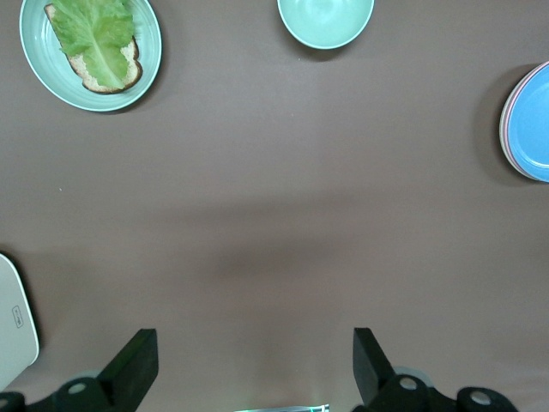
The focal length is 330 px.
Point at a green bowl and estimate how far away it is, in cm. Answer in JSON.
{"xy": [327, 19], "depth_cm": 49.3}
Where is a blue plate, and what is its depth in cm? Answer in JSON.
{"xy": [529, 124], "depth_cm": 54.6}
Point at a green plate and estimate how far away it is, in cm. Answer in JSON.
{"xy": [153, 42], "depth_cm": 49.6}
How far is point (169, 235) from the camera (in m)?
0.577
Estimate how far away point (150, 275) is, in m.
0.593
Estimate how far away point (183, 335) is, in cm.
62.4
